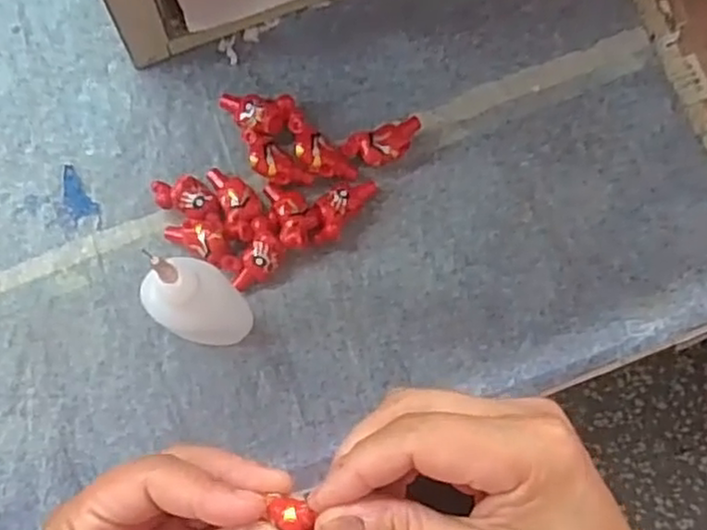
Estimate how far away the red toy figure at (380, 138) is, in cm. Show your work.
Edges: (339, 149), (421, 125)
Actual span: about 4.1 cm
Span in the image = sqrt((421 - 339)^2 + (149 - 125)^2) = 85 px
Focal length: about 700 px
Depth = focal length * actual span / span in the image = 700 * 4.1 / 85 = 33.8 cm
